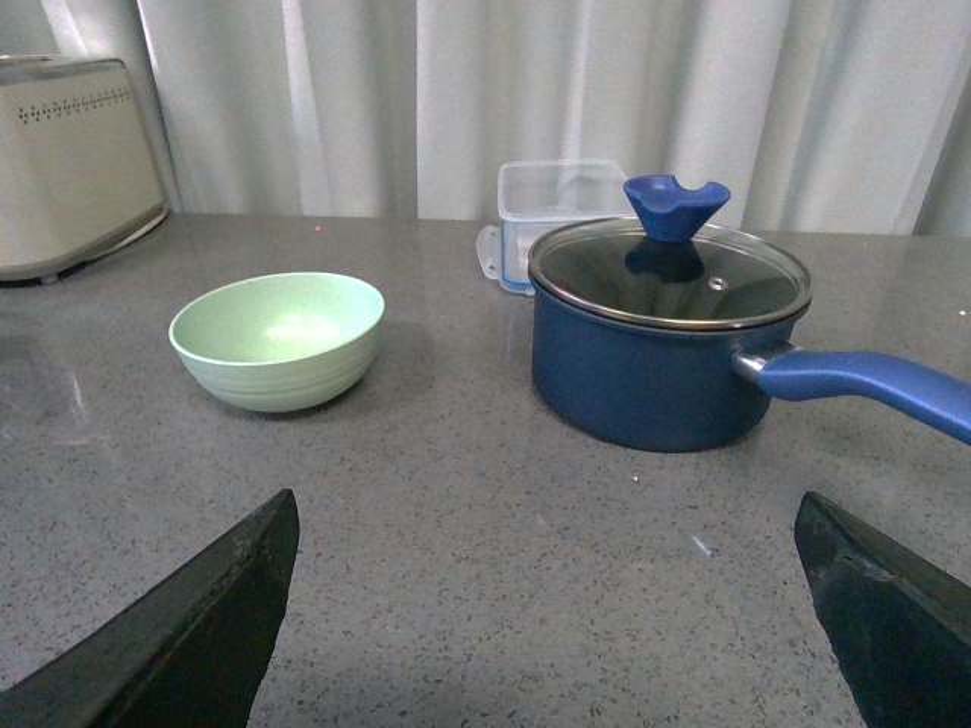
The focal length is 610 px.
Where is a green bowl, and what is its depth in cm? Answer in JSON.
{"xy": [276, 338], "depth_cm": 43.3}
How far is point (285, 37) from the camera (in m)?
0.627
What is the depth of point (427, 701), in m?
0.223
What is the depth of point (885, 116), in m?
0.638
